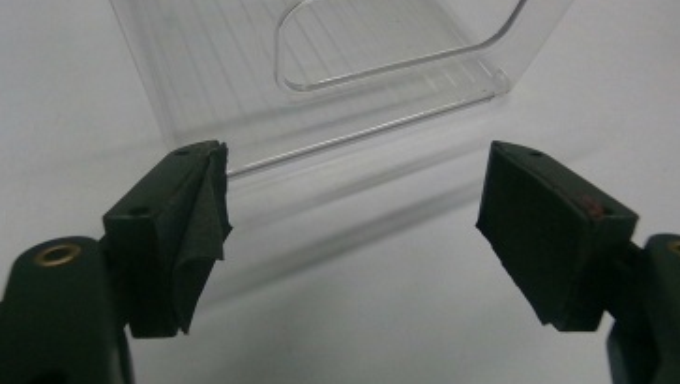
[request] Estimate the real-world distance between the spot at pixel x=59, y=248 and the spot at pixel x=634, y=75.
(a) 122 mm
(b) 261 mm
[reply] b
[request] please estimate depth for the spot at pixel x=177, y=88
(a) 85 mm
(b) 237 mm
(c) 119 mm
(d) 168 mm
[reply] d
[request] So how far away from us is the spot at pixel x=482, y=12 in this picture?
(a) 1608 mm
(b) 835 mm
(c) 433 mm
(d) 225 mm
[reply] d
